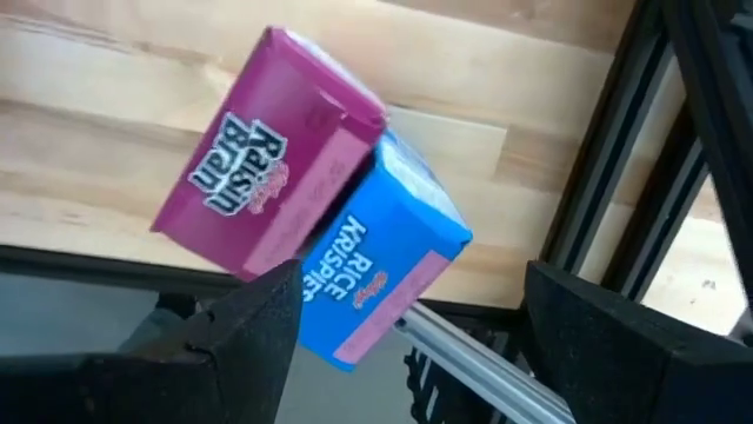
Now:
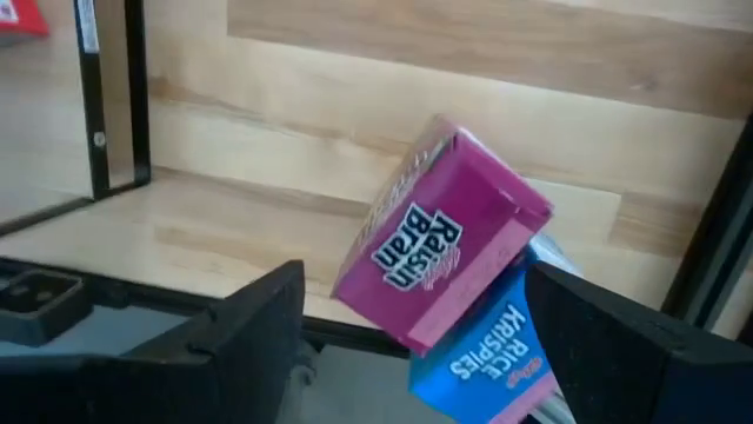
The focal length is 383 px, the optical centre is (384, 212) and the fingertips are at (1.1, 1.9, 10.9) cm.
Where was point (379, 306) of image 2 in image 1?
[205, 236]
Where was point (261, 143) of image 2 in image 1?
[110, 67]
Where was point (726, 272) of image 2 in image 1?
[595, 204]
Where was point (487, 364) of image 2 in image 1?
[330, 283]
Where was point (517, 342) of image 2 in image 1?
[358, 256]
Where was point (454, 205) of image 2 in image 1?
[273, 113]
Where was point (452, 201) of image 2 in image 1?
[270, 108]
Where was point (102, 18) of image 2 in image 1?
out of view
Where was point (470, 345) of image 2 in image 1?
[310, 265]
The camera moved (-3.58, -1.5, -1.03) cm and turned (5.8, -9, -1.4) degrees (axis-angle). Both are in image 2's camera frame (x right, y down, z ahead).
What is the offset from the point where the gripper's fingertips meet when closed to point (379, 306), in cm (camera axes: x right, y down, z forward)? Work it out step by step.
Match in image 1: (205, 236)
Lens distortion: small
Without the rotation = (205, 236) rotated by (-5.8, 9, 1.4) degrees = (271, 269)
Shift in x = 271 - 379 = -108 px
Pixels from centre = 271 - 384 = -113 px
Depth = (focal length * move right - pixels from centre * move ahead) / shift = (383 * (-3.58) - (-113) * (-1.03)) / (-108) = (-1371.14 - 116.39) / (-108) = -1487.53 / (-108) = 13.8 cm
Right of the camera = (x - centre x) * depth / focal length = (379 - 384) * 13.8 / 383 = -0.2 cm
Down from the camera = (y - centre y) * depth / focal length = (306 - 212) * 13.8 / 383 = 3.4 cm
From the fingertips = (right, down, depth) - fingertips = (-0.2, 3.4, 13.8) - (1.1, 1.9, 10.9) = (-1.3, 1.5, 2.9) cm
Would closing now pinch that exact spot? no
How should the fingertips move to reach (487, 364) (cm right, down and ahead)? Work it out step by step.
Match in image 1: (330, 283)
Lens distortion: small
Without the rotation = (330, 283) rotated by (-5.8, 9, 1.4) degrees = (388, 323)
Shift in x = 388 - 487 = -99 px
Pixels from centre = 388 - 384 = 4 px
Depth = (focal length * move right - pixels from centre * move ahead) / shift = (383 * (-3.58) - 4 * (-1.03)) / (-99) = (-1371.14 - (-4.12)) / (-99) = -1367.02 / (-99) = 13.8 cm
Right of the camera = (x - centre x) * depth / focal length = (487 - 384) * 13.8 / 383 = 3.7 cm
Down from the camera = (y - centre y) * depth / focal length = (364 - 212) * 13.8 / 383 = 5.5 cm
From the fingertips = (right, down, depth) - fingertips = (3.7, 5.5, 13.8) - (1.1, 1.9, 10.9) = (2.6, 3.6, 2.9) cm
Would closing now pinch that exact spot? no
